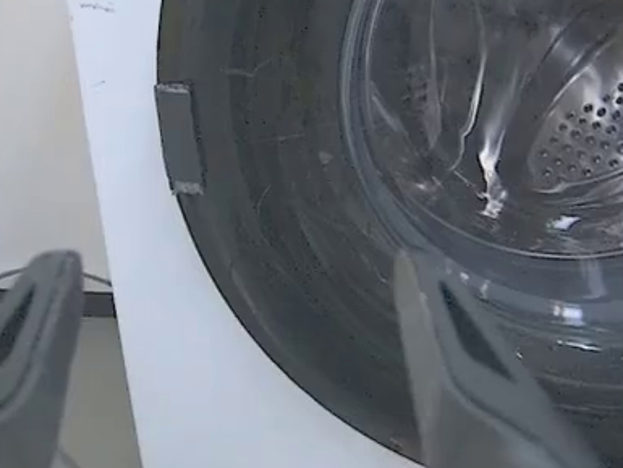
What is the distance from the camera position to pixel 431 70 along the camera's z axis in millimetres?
470

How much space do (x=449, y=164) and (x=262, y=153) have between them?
0.126m

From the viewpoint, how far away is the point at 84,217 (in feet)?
3.693

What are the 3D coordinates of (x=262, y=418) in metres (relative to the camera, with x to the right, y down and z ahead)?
(-0.034, 0.126, 0.543)

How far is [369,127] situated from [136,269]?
0.562 feet

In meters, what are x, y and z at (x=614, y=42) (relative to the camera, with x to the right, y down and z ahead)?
(0.172, -0.110, 0.464)

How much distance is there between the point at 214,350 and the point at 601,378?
24.0cm

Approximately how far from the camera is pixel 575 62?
0.471 metres

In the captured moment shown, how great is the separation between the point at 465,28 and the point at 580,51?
2.72 inches

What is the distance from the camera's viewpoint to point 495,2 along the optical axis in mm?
450

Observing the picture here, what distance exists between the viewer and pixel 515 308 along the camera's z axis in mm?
507

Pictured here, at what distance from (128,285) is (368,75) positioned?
0.200m

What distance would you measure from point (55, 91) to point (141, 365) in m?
0.631

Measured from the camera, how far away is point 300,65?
43.3cm

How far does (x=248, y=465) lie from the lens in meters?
0.565

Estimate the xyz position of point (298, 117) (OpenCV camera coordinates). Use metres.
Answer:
(-0.008, -0.065, 0.445)

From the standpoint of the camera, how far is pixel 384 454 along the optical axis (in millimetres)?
544

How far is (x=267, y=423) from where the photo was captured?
0.544 m
